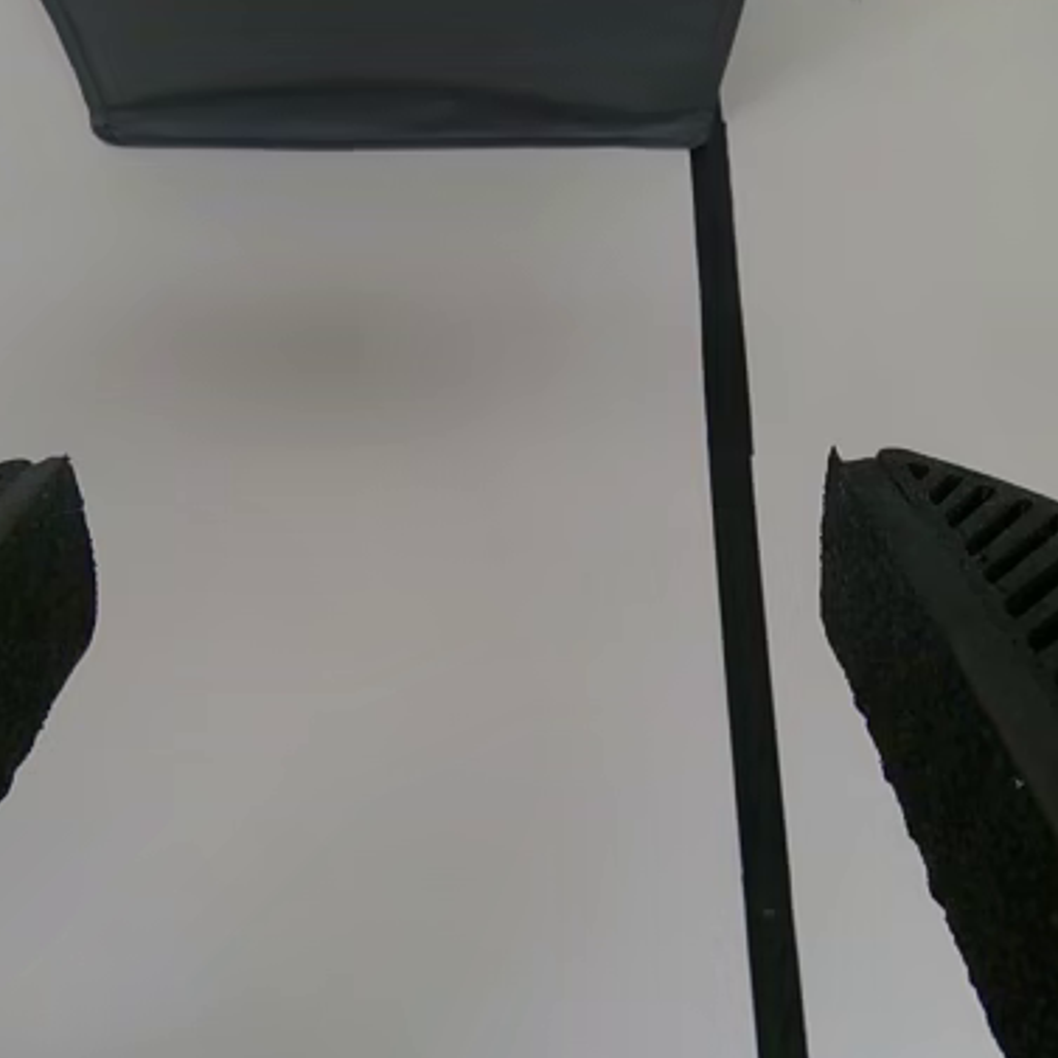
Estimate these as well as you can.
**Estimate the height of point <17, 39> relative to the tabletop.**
0.0 centimetres

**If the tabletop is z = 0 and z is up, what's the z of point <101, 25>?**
6.9 centimetres

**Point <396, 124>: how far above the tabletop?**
1.7 centimetres

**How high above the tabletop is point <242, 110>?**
2.2 centimetres

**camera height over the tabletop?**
42.8 centimetres

